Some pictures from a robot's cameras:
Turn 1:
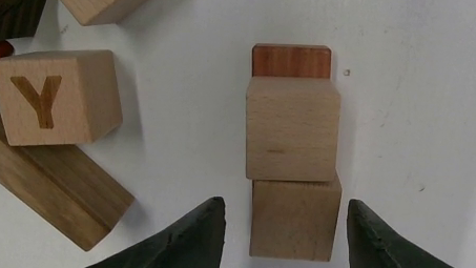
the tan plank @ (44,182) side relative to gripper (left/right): left
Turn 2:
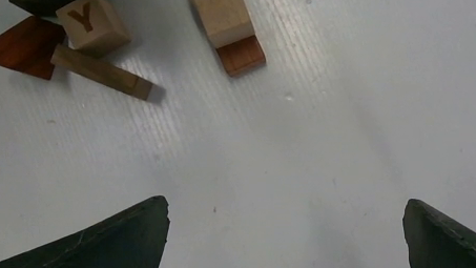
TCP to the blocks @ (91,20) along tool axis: 163 mm
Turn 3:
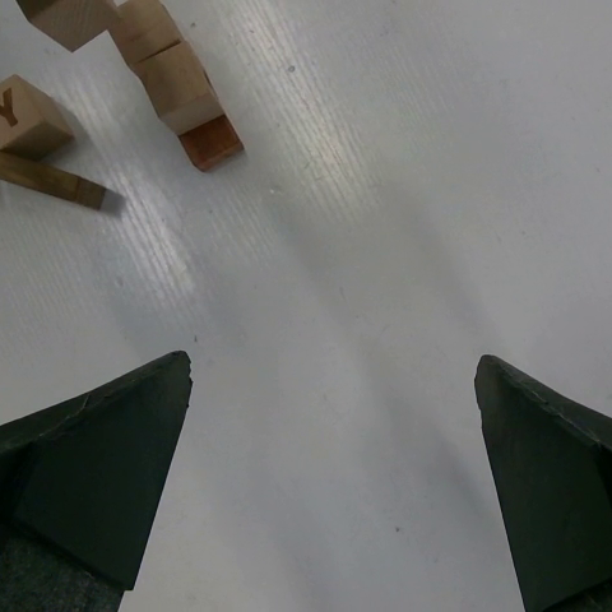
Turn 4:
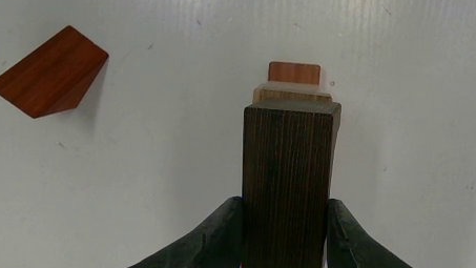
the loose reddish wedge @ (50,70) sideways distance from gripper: left by 135 mm
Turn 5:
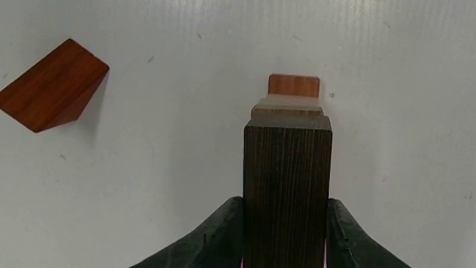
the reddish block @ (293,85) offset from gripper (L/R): right by 1 mm
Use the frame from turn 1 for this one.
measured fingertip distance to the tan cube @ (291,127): 33 mm
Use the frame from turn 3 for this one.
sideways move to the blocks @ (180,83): left by 80 mm
